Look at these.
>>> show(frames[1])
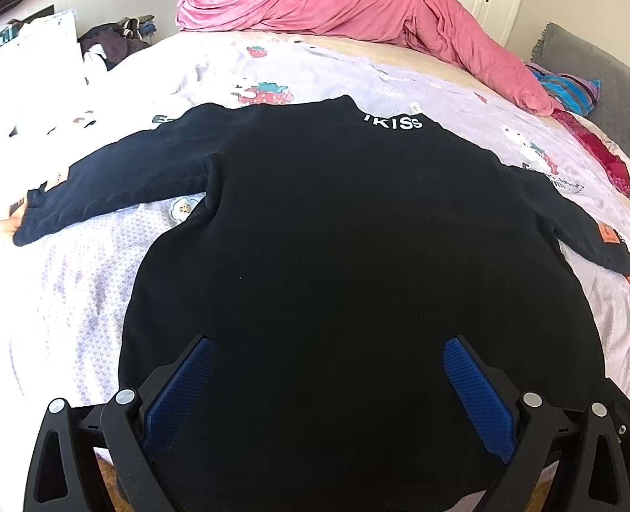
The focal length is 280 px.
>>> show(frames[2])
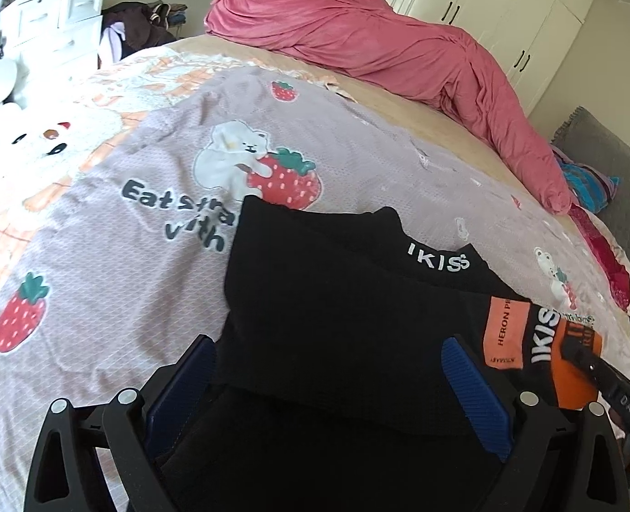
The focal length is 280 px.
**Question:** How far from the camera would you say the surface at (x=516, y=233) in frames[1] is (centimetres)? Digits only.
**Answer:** 25.6

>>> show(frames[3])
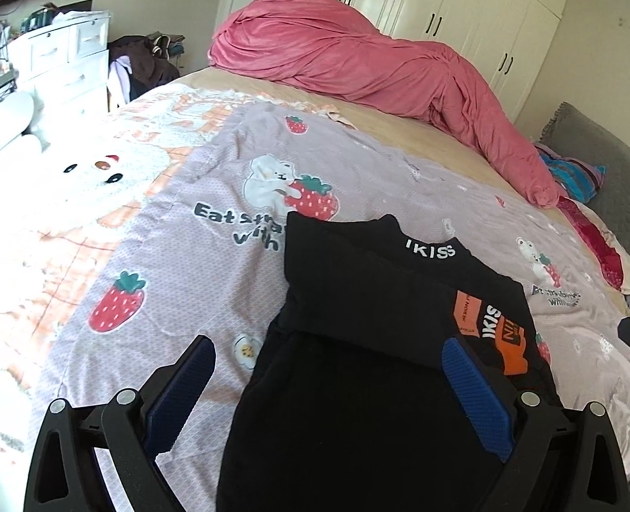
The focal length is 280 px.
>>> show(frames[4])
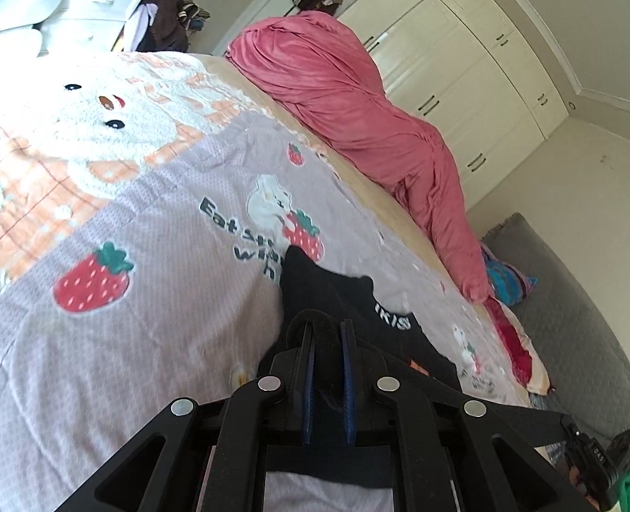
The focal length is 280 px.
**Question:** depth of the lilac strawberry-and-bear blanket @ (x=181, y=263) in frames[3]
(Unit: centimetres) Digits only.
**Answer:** 28.2

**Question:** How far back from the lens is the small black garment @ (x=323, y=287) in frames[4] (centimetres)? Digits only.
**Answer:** 33.5

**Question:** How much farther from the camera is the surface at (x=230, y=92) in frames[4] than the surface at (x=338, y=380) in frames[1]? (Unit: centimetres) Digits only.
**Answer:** 51.7

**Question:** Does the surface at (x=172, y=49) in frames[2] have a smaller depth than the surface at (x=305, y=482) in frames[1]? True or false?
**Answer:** false

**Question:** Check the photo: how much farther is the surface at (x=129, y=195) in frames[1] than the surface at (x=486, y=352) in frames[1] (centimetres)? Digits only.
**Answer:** 5.1

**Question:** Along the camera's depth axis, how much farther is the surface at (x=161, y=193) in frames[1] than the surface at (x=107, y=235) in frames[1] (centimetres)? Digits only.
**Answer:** 3.5

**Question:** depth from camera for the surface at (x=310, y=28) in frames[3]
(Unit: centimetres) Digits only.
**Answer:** 86.0

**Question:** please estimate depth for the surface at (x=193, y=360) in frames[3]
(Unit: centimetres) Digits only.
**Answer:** 8.9

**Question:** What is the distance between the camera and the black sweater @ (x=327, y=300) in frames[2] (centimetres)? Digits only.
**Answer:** 20.4

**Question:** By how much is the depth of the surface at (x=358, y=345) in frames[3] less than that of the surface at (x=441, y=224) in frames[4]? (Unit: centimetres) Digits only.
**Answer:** 99.3

